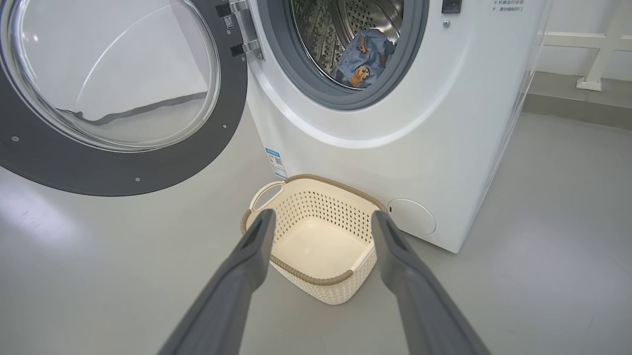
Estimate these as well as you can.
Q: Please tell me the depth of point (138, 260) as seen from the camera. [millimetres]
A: approx. 654 mm
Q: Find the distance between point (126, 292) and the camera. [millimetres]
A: approx. 578 mm
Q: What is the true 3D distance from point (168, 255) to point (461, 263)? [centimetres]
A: approx. 72.0 cm
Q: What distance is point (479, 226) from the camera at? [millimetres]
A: approx. 564 mm
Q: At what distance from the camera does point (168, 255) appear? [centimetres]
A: approx. 65.3 cm
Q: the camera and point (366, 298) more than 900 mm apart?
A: no
